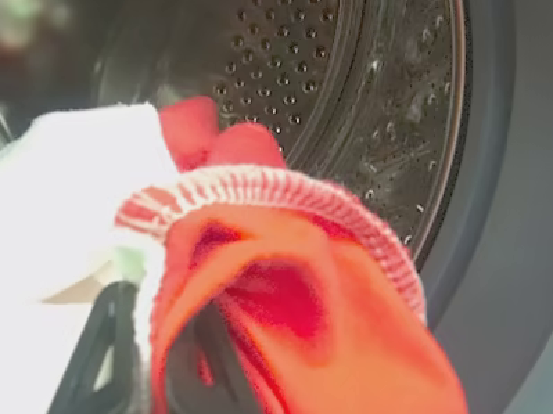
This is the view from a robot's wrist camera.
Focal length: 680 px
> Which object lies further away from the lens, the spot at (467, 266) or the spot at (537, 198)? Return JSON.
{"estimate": "spot at (467, 266)"}
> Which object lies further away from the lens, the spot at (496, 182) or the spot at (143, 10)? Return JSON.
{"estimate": "spot at (143, 10)"}
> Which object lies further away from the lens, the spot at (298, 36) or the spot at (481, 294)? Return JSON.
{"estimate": "spot at (298, 36)"}
